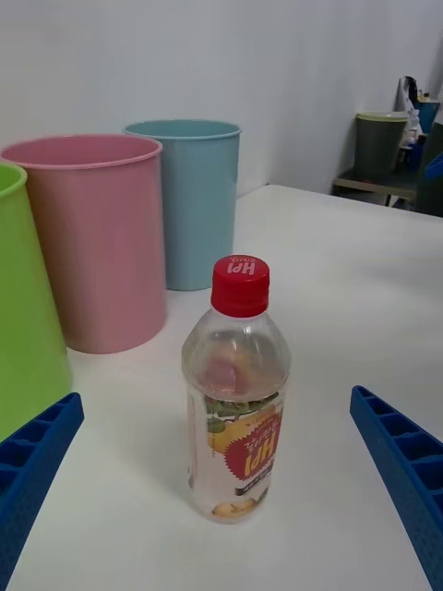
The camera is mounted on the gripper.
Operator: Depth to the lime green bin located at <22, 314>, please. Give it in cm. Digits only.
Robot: 29.0
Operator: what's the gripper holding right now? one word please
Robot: nothing
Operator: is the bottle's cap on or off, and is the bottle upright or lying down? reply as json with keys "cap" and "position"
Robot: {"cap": "on", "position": "upright"}
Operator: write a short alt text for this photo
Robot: a clear plastic bottle with a red cap on a white table near pink, green and light blue bins, seen between two blue gripper fingers.
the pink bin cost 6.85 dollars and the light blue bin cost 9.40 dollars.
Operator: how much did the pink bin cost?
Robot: the pink bin cost 6.85 dollars.
